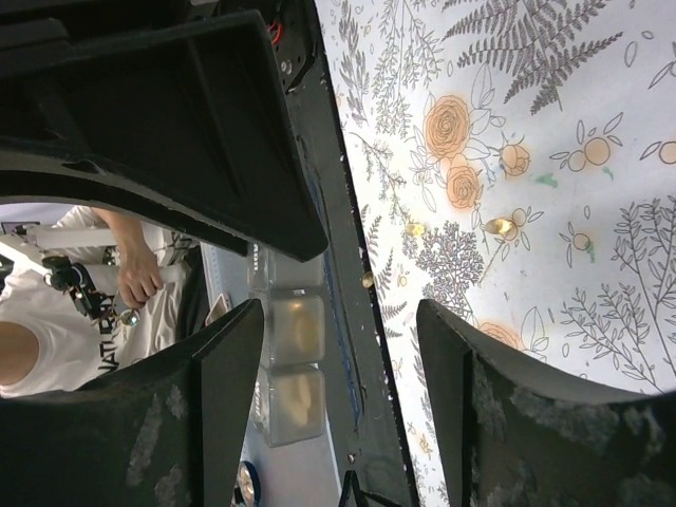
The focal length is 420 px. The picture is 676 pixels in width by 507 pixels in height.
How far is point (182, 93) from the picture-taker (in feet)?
0.404

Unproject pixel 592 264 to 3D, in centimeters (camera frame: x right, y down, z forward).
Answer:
(12.1, 0.3, 19.9)

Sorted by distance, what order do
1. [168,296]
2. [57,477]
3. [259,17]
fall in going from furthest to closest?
1. [168,296]
2. [259,17]
3. [57,477]

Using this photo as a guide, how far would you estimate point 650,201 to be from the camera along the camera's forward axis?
0.175 m

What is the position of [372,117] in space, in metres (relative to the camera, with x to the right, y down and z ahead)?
(0.024, -0.113, 0.332)

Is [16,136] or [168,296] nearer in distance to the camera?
[16,136]

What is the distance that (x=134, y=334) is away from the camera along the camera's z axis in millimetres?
1098

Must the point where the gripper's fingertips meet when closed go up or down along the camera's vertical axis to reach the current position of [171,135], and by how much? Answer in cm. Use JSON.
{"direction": "up", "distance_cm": 5.5}

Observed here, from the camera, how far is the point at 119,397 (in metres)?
0.065

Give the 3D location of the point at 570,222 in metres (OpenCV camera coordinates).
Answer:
(0.114, -0.018, 0.205)

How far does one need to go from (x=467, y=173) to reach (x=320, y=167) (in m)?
0.184

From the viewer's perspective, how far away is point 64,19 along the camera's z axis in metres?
0.110

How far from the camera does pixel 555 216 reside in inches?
8.34

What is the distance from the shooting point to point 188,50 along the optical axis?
4.47 inches

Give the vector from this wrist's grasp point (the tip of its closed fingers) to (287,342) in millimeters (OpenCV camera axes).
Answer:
(-18, 12, 2)

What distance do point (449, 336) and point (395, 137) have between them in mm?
231

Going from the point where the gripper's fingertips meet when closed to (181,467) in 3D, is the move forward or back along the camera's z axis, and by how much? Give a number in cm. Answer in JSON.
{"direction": "back", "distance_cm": 7.1}

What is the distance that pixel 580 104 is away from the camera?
0.196m

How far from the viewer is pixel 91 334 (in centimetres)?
107.5

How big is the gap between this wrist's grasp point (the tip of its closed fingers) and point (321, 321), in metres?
0.011

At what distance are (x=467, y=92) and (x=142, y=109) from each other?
19.8 centimetres

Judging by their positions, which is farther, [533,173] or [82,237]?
[82,237]

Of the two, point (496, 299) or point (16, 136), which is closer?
point (16, 136)

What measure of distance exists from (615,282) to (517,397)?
0.158 meters

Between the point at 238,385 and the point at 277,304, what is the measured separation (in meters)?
0.038

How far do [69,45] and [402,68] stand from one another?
243mm

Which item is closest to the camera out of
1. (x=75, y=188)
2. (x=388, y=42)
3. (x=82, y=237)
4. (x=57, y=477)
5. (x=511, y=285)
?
(x=57, y=477)
